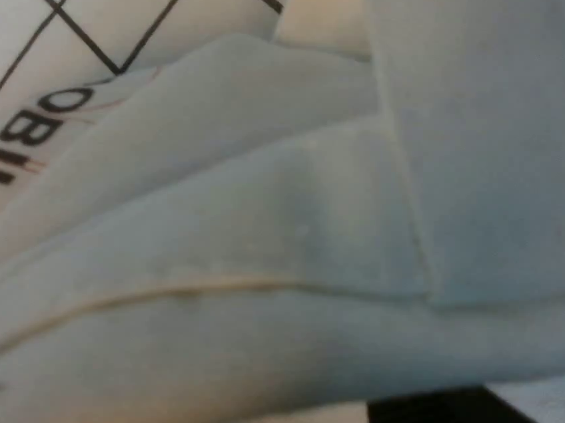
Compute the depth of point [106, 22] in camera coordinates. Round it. Point [106, 22] sits about 26 centimetres away.
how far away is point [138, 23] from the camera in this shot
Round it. 25 centimetres or so.
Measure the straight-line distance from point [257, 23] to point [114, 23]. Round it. Somewhere around 7 centimetres.
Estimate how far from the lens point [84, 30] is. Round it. It's roughly 26 centimetres from the lens.
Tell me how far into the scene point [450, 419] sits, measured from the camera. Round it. Around 8 centimetres.
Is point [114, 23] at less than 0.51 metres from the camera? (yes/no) Yes
